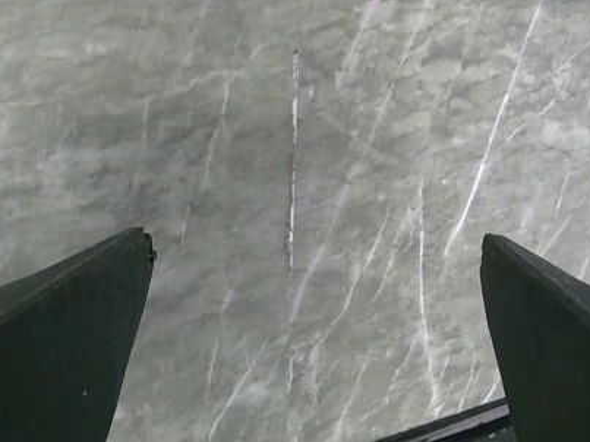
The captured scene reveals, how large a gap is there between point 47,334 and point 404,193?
0.225m

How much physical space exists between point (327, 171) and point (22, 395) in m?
0.197

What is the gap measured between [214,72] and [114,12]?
0.045m

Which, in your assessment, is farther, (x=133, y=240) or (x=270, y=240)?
(x=270, y=240)

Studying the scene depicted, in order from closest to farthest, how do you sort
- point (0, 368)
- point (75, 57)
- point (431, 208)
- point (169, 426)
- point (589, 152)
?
point (0, 368) → point (75, 57) → point (169, 426) → point (431, 208) → point (589, 152)

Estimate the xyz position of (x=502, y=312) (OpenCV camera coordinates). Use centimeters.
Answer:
(4.7, 2.1, 12.8)

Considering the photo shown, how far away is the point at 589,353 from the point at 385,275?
0.224 metres

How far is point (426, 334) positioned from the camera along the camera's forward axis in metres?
0.331

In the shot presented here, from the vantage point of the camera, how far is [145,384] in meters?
0.261

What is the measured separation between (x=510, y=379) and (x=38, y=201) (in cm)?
18.0

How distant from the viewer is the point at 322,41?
259mm

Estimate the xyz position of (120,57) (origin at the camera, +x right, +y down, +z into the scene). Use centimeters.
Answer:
(-6.7, -6.4, 22.3)

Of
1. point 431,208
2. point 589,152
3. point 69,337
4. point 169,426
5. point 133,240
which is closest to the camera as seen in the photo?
point 69,337

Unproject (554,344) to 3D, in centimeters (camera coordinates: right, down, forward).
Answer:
(4.5, 2.1, 9.7)

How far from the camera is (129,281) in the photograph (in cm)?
13.9

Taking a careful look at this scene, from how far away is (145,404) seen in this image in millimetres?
263

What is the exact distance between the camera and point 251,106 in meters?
0.252

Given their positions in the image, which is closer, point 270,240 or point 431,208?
point 270,240

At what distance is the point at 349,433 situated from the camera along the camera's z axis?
12.63 inches

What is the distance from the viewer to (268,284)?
276 mm

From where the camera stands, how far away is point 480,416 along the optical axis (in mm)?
370

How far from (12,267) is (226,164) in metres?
0.091

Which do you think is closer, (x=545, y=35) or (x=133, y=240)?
(x=133, y=240)
